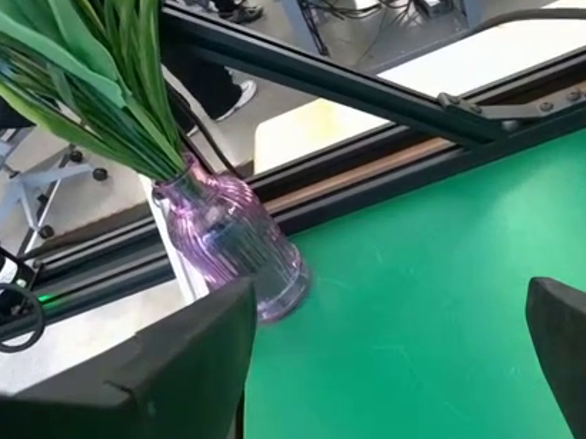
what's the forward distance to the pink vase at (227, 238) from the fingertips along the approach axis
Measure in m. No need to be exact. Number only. 0.18
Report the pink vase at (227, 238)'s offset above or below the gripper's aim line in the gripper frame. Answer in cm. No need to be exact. down 6
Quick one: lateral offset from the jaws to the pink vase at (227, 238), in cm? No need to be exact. left 9
